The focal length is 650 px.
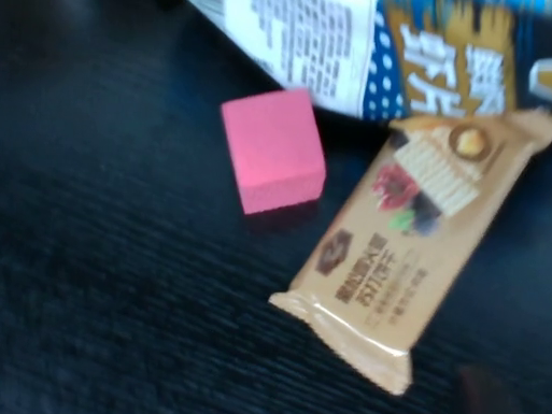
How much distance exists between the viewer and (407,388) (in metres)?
0.277

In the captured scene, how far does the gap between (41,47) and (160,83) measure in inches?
2.38

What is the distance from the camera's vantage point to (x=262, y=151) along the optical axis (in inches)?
10.78

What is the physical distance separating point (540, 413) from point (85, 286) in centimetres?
20.3

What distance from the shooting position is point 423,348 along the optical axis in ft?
0.929

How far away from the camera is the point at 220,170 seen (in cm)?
30.8

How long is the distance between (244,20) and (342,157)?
0.257ft

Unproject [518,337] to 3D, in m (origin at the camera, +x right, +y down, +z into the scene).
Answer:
(0.107, 0.057, 0.287)

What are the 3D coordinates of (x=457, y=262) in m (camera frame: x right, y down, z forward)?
(0.081, 0.025, 0.292)

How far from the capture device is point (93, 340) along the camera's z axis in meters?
0.279

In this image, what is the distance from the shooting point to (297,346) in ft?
0.926

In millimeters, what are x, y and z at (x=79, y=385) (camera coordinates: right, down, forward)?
(-82, 75, 272)

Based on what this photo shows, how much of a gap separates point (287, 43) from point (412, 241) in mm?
102

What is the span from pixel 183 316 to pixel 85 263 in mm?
50

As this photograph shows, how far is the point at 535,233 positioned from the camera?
304 mm

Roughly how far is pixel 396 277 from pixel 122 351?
0.404ft

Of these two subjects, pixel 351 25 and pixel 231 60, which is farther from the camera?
pixel 231 60

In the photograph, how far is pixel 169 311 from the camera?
0.284m

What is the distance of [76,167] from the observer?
11.99 inches

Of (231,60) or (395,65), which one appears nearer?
(395,65)
